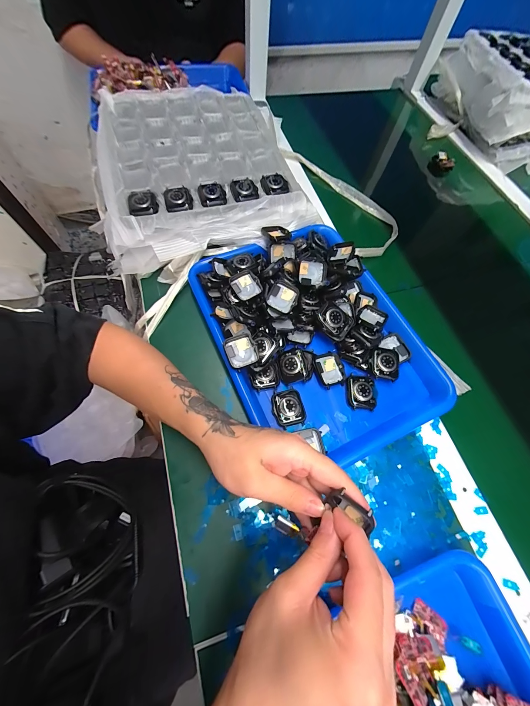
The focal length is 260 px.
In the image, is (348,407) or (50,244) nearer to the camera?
(348,407)

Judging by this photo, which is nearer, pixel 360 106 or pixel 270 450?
pixel 270 450

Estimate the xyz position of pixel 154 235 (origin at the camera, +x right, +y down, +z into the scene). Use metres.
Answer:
(-0.155, -0.165, 0.363)

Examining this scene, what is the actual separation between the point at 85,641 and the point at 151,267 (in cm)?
48.8

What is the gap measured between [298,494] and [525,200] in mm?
711

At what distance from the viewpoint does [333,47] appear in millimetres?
1017

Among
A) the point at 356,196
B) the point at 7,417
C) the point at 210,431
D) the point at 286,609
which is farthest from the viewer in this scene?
the point at 356,196

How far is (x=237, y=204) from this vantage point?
376mm

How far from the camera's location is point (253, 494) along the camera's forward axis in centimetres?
20.4

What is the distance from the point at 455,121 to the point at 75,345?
0.919 metres

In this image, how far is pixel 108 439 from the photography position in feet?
2.692

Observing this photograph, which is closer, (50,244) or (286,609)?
(286,609)

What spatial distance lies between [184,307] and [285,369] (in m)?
0.179

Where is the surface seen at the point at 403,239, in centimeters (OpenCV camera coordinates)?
(102.3, -83.6, 191.1)

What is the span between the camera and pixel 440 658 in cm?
22.7

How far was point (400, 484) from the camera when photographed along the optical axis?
0.303m

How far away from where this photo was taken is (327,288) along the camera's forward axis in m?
0.364

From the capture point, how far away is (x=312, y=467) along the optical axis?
7.95 inches

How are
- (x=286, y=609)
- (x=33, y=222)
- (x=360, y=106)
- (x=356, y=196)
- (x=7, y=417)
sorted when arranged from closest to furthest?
(x=286, y=609) → (x=7, y=417) → (x=356, y=196) → (x=360, y=106) → (x=33, y=222)

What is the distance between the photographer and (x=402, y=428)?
0.302 meters

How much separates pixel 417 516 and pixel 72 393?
442mm

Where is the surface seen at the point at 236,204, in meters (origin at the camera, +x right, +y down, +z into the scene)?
(-0.041, -0.216, 0.375)

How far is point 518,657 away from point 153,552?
0.407 m
